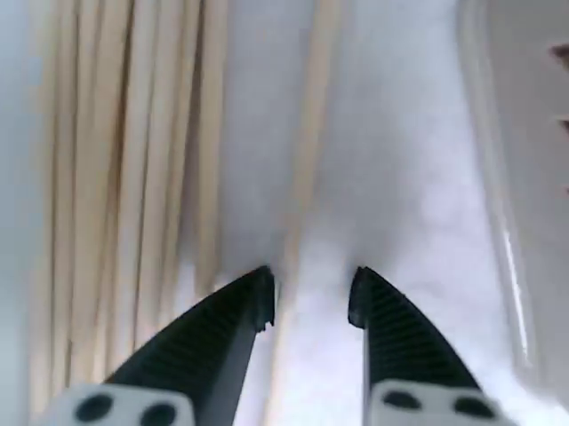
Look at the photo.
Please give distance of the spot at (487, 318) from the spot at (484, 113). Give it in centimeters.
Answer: 6.7
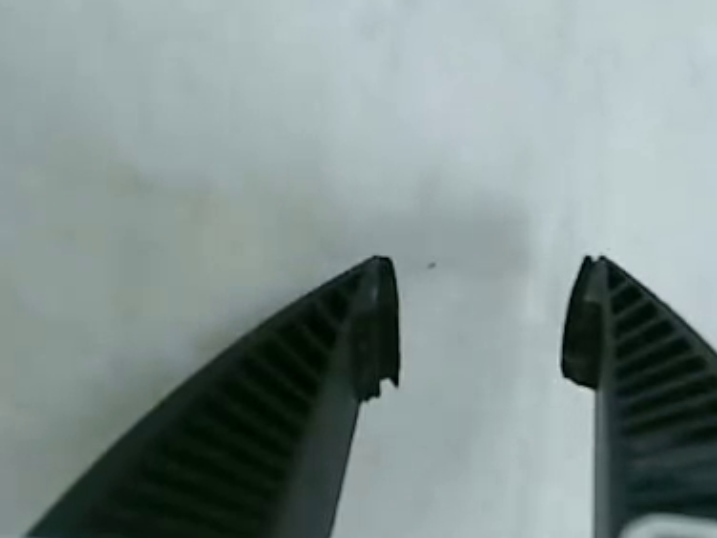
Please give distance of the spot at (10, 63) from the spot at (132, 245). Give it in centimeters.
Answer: 3.2
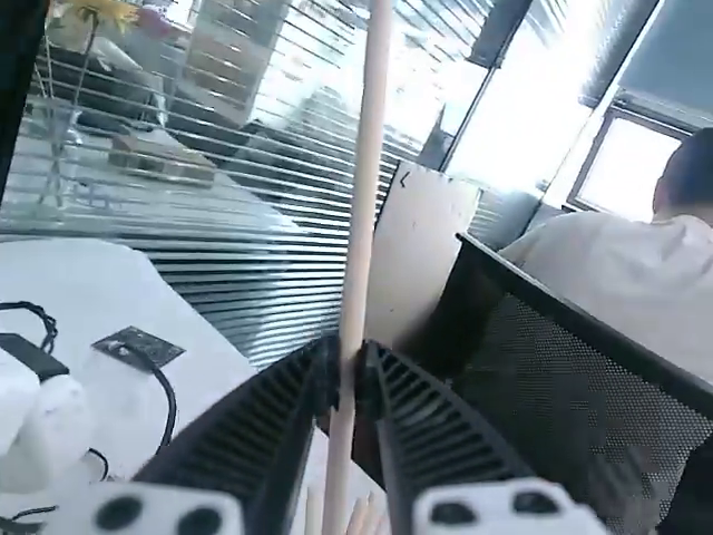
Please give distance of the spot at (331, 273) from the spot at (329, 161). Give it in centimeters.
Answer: 29.3
